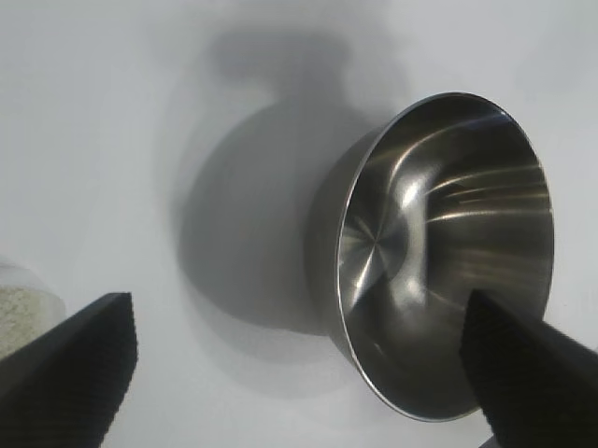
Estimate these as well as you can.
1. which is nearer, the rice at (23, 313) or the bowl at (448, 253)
The rice
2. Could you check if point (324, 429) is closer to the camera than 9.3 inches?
No
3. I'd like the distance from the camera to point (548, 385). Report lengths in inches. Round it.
3 inches
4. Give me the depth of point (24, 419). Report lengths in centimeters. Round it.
8 centimeters
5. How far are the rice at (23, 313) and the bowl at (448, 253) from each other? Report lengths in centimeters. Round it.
29 centimeters
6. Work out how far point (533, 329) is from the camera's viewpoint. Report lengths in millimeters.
97 millimeters
